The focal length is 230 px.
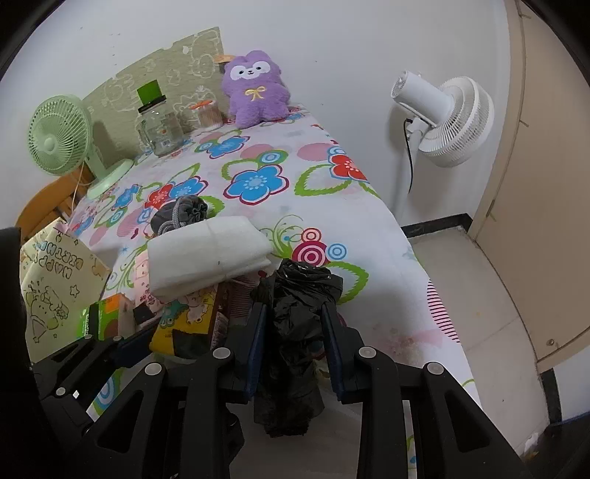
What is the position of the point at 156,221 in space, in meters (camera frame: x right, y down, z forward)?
(-0.141, -0.032, 0.204)

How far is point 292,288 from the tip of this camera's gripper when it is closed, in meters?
0.016

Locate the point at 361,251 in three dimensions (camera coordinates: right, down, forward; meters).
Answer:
(0.054, -0.001, 0.176)

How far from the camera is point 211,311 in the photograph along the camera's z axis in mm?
137

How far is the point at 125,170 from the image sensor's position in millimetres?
458

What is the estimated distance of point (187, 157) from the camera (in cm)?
38.5

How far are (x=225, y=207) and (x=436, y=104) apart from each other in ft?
1.790

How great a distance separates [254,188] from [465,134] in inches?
18.70

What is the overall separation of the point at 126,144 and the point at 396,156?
2.971ft

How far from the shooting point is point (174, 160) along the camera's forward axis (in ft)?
1.300

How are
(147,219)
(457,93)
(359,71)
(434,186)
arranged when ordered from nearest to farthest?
(147,219) → (457,93) → (359,71) → (434,186)

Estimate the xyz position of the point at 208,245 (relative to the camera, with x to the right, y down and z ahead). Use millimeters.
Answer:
(-59, -5, 149)

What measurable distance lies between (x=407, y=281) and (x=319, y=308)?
0.080 m

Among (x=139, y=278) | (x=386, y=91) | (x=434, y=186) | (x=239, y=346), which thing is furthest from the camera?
(x=434, y=186)

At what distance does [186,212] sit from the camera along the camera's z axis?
19.7cm

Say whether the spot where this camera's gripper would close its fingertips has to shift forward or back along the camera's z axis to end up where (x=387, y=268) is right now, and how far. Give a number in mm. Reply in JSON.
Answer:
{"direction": "forward", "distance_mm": 33}

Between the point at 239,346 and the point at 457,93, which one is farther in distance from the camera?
the point at 457,93

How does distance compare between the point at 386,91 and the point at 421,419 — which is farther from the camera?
the point at 386,91

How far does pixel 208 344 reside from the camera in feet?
0.406

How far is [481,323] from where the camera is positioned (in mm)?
714

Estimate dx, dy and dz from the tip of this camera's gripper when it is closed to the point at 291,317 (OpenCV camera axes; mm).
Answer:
(-2, -6, -26)

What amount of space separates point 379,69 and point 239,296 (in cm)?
70.1

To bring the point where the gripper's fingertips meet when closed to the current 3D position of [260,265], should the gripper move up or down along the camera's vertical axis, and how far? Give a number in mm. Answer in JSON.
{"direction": "up", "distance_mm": 27}

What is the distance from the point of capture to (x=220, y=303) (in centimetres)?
14.6

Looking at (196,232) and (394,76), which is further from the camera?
(394,76)

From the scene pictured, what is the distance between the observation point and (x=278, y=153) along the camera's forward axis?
0.312m

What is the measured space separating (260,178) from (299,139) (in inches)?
4.96
